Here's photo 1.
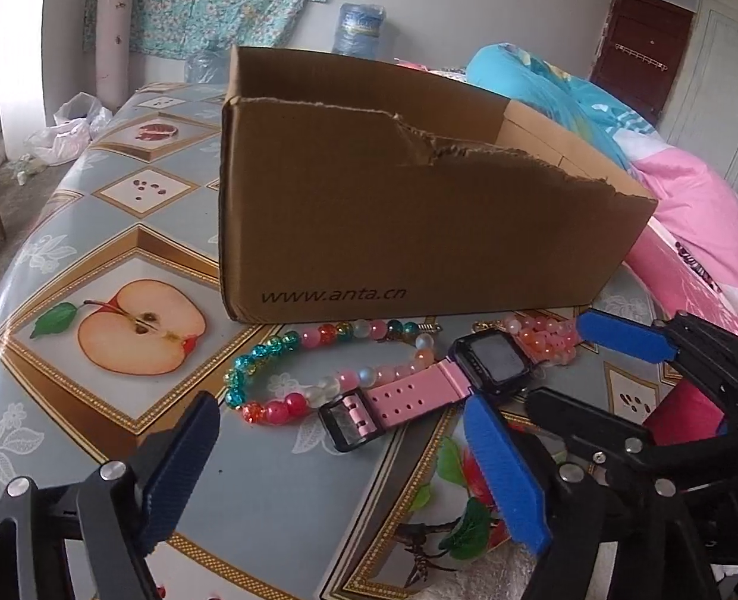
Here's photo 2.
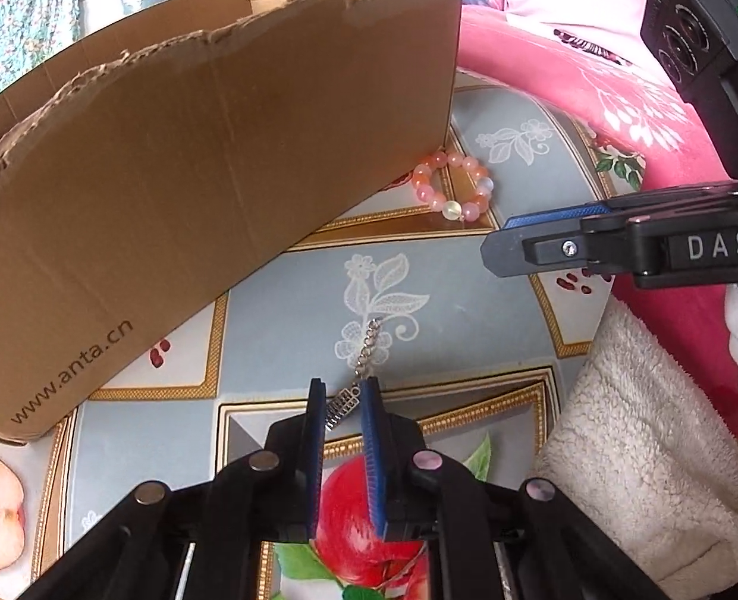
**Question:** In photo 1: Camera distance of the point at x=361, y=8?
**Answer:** 151.9 centimeters

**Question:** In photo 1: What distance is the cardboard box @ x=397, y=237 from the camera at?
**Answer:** 16.9 centimeters

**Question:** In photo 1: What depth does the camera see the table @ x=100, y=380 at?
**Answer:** 13.3 centimeters

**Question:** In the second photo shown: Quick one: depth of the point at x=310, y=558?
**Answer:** 9.8 centimeters

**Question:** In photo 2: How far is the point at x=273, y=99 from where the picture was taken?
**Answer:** 11.1 centimeters

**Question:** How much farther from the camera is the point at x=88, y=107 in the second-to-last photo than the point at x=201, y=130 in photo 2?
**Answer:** 110.1 centimeters

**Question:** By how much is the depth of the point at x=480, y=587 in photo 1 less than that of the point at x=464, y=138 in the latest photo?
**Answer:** 10.6 centimeters

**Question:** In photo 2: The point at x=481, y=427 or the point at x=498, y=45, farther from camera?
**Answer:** The point at x=498, y=45

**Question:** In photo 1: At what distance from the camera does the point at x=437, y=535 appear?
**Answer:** 13.0 centimeters

